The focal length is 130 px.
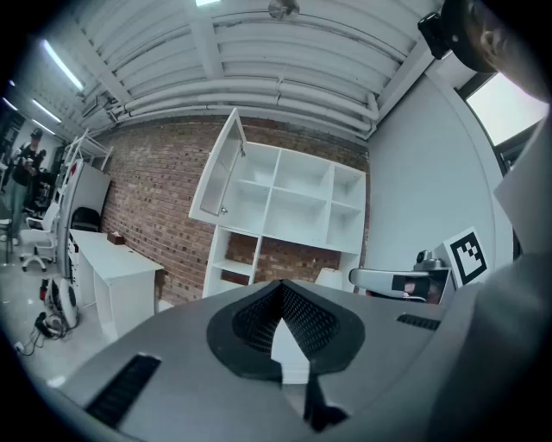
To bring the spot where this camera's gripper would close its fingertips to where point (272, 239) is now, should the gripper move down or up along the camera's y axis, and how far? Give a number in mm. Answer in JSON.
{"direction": "down", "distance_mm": 116}

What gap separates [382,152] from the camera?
1088 mm

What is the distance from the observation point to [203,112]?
1.26 metres

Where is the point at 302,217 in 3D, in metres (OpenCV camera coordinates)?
(0.208, -0.020, 1.060)

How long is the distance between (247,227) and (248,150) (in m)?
0.62

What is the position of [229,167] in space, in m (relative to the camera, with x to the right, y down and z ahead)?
(-0.294, -0.322, 0.753)

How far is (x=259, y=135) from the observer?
1.25 m

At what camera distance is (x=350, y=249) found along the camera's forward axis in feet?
2.80

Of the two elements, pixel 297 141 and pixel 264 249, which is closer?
pixel 264 249

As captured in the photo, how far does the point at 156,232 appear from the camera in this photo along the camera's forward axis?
102.6 centimetres

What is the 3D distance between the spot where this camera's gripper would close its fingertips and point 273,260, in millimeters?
995

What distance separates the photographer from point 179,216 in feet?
3.51

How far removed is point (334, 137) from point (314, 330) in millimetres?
1749

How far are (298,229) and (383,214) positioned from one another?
825 millimetres

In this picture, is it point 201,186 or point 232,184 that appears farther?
point 232,184

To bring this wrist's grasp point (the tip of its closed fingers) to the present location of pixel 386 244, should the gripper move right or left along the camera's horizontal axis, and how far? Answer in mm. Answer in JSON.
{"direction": "right", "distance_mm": 933}

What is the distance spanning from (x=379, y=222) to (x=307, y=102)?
144.5 centimetres

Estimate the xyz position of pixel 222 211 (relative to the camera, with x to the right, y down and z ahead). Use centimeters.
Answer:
(-34.7, -4.9, 79.7)

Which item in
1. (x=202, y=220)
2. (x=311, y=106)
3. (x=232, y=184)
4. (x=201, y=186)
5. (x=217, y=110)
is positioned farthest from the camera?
(x=217, y=110)

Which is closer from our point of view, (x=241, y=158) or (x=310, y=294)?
(x=310, y=294)

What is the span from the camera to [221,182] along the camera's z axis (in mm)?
692

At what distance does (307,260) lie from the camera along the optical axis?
1.08 meters

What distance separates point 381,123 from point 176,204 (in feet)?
7.98

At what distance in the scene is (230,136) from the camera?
64.6 cm

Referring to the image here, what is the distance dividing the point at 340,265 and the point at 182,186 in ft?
5.50

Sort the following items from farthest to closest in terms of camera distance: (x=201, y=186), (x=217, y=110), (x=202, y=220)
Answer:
(x=217, y=110), (x=202, y=220), (x=201, y=186)

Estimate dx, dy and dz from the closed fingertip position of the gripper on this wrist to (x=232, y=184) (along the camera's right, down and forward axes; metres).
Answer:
(-0.315, -0.296, 0.740)
